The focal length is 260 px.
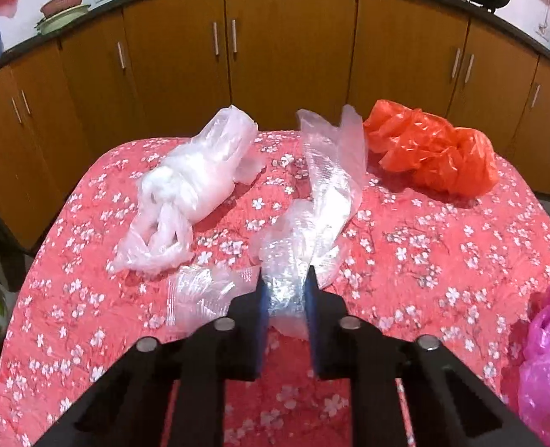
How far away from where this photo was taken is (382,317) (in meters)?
0.13

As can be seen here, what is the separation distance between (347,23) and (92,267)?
786 millimetres

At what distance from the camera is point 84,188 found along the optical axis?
0.690ft

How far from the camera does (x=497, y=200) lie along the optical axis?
18.8 cm

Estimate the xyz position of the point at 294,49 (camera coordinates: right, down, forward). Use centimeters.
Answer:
(5.1, -50.7, 62.5)

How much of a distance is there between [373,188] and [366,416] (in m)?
0.18

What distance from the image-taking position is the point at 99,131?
2.935ft

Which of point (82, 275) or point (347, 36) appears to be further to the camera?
point (347, 36)

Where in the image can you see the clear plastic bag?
(322, 206)

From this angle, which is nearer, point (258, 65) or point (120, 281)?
point (120, 281)

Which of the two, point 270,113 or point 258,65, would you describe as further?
point 270,113

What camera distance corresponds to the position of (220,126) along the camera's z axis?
159 millimetres

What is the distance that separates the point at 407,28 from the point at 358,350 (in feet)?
2.72

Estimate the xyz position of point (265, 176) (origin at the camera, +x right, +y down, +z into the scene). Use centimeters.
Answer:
(-0.8, -4.0, 21.2)

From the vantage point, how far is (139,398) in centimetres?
4.7

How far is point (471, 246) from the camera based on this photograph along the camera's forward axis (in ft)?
0.51

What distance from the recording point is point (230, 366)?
6.6 centimetres

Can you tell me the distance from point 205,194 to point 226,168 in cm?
2.3
